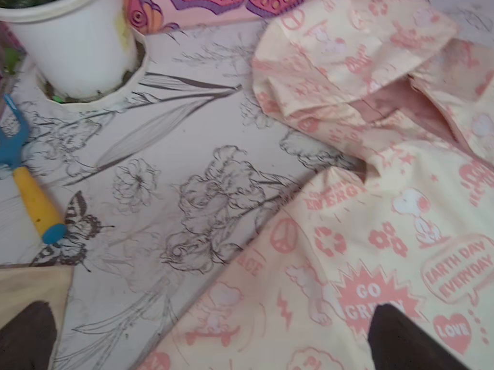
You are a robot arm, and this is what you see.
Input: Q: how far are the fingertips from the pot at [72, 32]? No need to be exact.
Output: It's 35 cm.
